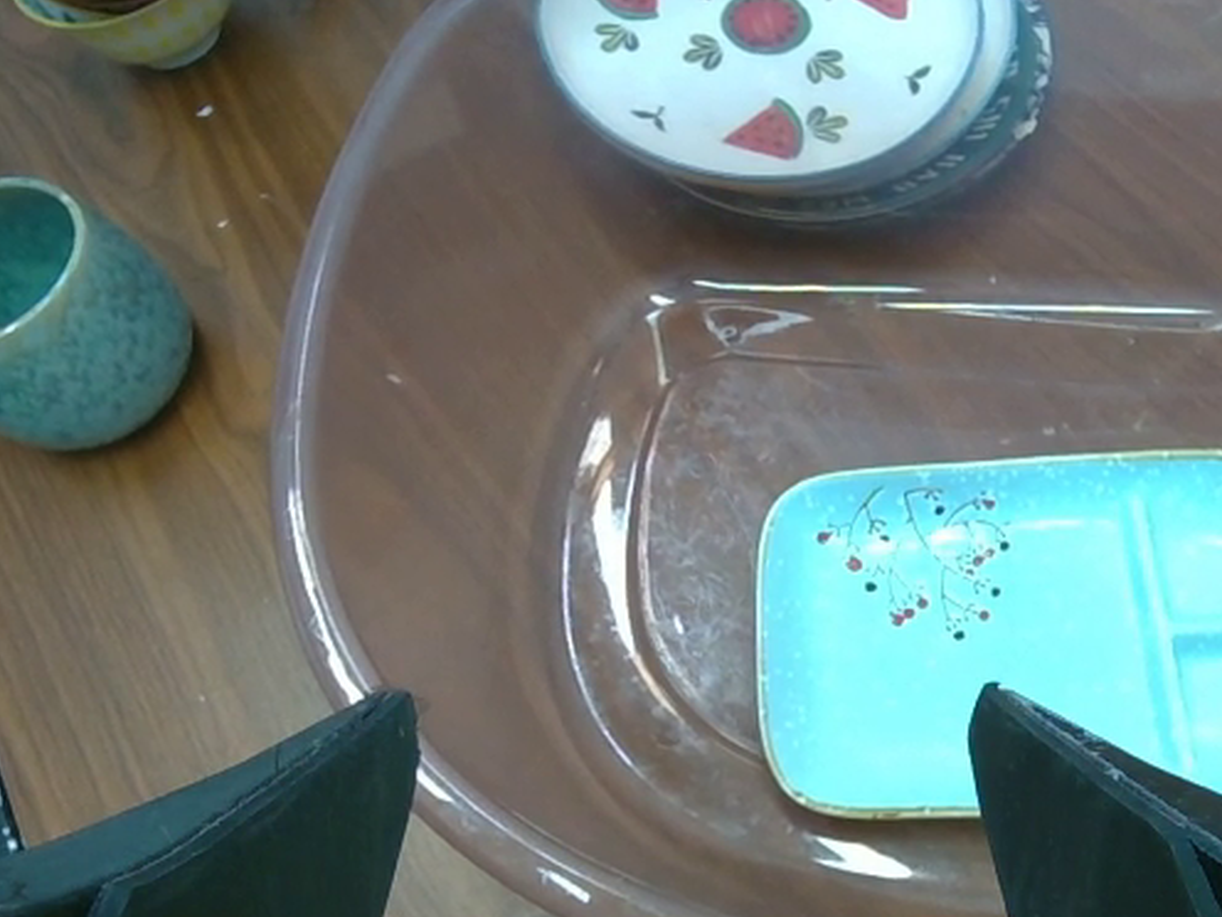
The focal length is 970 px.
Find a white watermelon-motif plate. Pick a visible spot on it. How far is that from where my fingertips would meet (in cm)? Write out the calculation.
Where the fingertips would meet: at (690, 711), depth ~ 14.9 cm
White watermelon-motif plate: at (725, 85), depth ~ 45.6 cm
Ahead = object depth - fingertip depth = 45.6 - 14.9 = 30.7 cm
Right of the fingertips ~ 1.4 cm
Down from the fingertips ~ -25.9 cm
Straight-line distance = sqrt(ahead**2 + right**2 + down**2) = sqrt(30.7**2 + 1.4**2 + (-25.9)**2) = 40.2 cm
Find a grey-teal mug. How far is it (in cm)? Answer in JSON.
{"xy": [48, 375], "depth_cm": 40.0}
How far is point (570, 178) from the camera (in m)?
0.477
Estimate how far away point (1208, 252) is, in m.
0.432
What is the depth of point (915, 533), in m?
0.383
